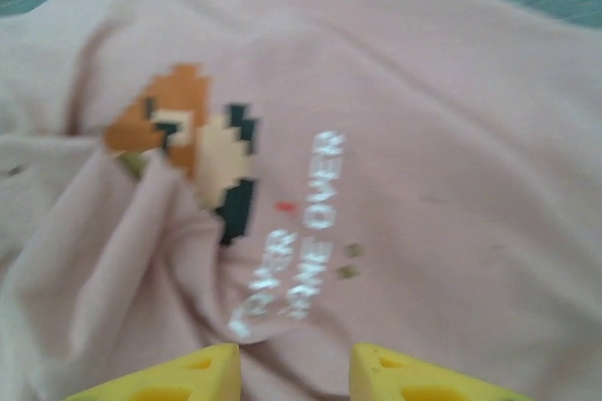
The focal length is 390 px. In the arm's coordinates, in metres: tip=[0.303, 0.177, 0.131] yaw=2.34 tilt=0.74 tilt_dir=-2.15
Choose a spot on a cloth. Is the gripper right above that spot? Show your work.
Cloth: at (427, 223)
Spot straight below the gripper: (339, 338)
Offset right in the image ≈ 0.049 m
Offset up in the image ≈ 0.059 m
Image right, in the arm's axes = (cos(yaw), sin(yaw)) = (cos(2.34), sin(2.34)) = (-0.696, 0.718)
Image up, in the arm's axes = (-sin(yaw), cos(yaw)) = (-0.718, -0.696)
Move = offset right × image right + offset up × image up = 0.049 × (-0.696, 0.718) + 0.059 × (-0.718, -0.696) = (-0.076, -0.006) m
New position = tip + move = (0.303, 0.177) + (-0.076, -0.006) = (0.227, 0.171) m
Length of the move = √((-0.076)² + (-0.006)²) = 0.076 m
Lined up (within 0.02 m)? 0.076 ≥ 0.02, so no
